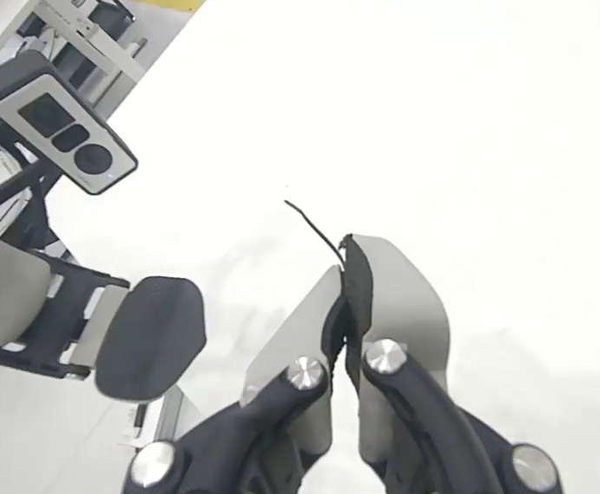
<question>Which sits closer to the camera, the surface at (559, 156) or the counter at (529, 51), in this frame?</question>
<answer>Should be the surface at (559, 156).</answer>
